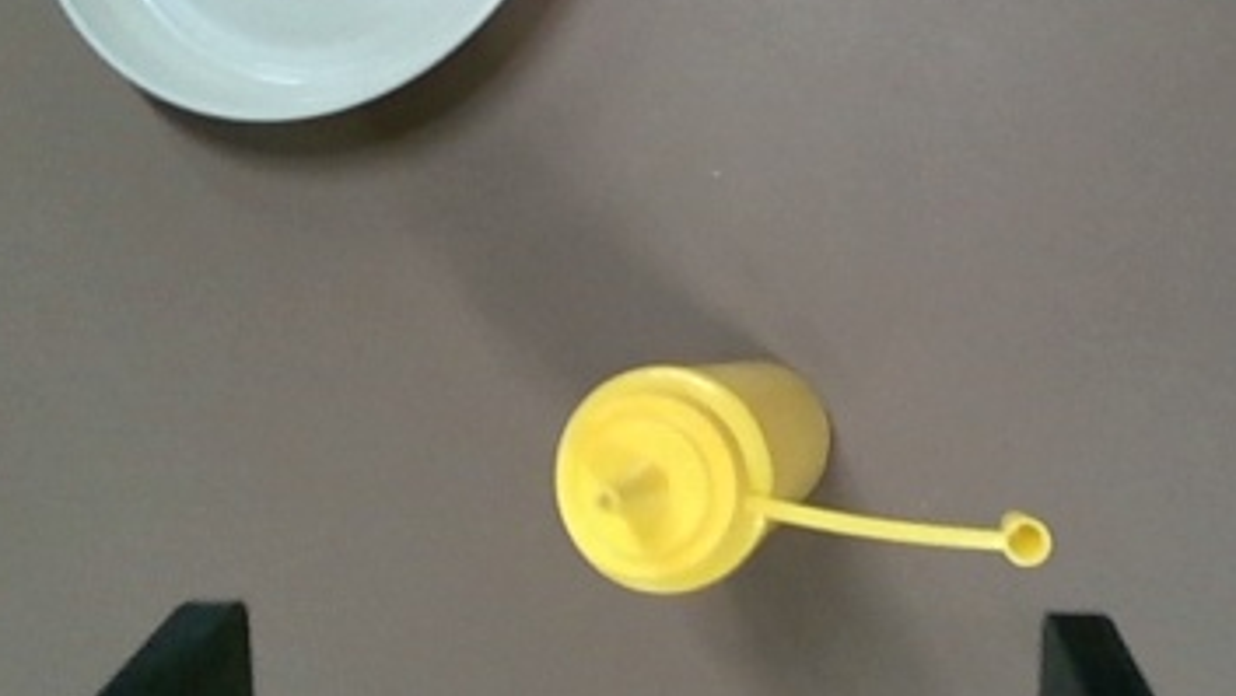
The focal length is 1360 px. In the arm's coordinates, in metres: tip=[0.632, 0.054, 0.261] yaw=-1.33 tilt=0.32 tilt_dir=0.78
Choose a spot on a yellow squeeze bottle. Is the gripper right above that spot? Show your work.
Yellow squeeze bottle: at (681, 459)
Going straight down, the gripper lands at: (791, 526)
Offset right in the image ~ -0.021 m
Offset up in the image ~ 0.015 m
Image right, in the arm's axes = (cos(yaw), sin(yaw)) = (cos(-1.33), sin(-1.33)) = (0.238, -0.971)
Image up, in the arm's axes = (-sin(yaw), cos(yaw)) = (0.971, 0.238)
Move = offset right * image right + offset up * image up = -0.021 * (0.238, -0.971) + 0.015 * (0.971, 0.238) = (0.010, 0.024) m
New position = tip + move = (0.632, 0.054) + (0.010, 0.024) = (0.642, 0.078) m
Length of the move = sqrt(0.010**2 + 0.024**2) = 0.026 m
Lined up (within 0.02 m)? 0.026 >= 0.02, so no
